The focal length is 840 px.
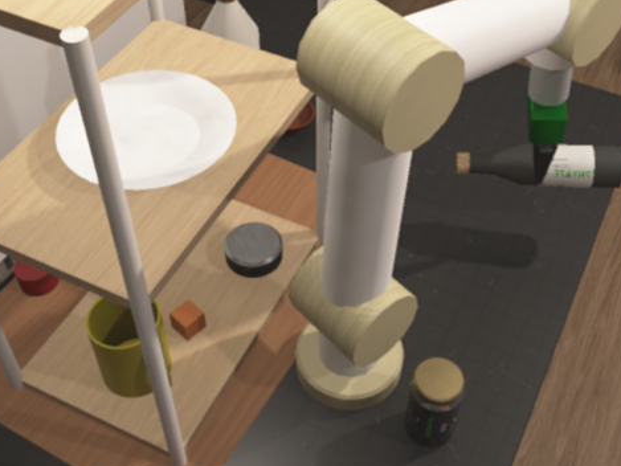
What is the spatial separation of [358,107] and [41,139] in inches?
16.17

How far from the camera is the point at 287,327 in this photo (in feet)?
3.92

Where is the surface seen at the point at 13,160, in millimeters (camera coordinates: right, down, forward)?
(-329, -81, 942)

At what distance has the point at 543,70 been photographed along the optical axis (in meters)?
1.04

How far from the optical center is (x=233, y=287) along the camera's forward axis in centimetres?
122.2

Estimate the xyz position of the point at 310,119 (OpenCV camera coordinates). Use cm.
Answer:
(0.0, -19.6, 144.2)

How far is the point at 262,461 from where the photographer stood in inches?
42.05

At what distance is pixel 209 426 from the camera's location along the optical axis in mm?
1098

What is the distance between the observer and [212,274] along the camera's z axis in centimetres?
123.7

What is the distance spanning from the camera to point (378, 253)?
3.026 feet

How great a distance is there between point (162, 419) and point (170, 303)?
262mm

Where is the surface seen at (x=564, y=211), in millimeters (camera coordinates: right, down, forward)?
(411, -35, 1340)

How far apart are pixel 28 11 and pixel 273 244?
2.216 feet

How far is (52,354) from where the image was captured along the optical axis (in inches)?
45.31

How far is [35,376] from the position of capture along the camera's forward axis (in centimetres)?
112.9
